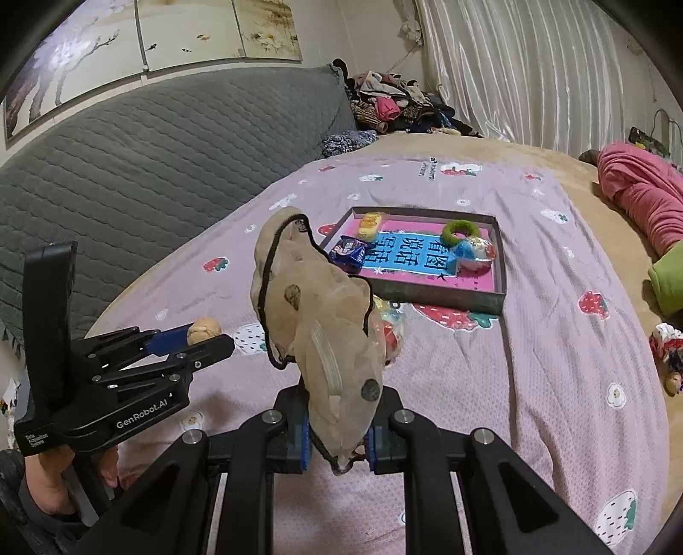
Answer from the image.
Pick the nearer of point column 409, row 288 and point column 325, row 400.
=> point column 325, row 400
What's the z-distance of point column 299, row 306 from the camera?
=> roughly 0.087 meters
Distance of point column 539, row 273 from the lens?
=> roughly 0.329 meters
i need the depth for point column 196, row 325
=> roughly 0.181 meters
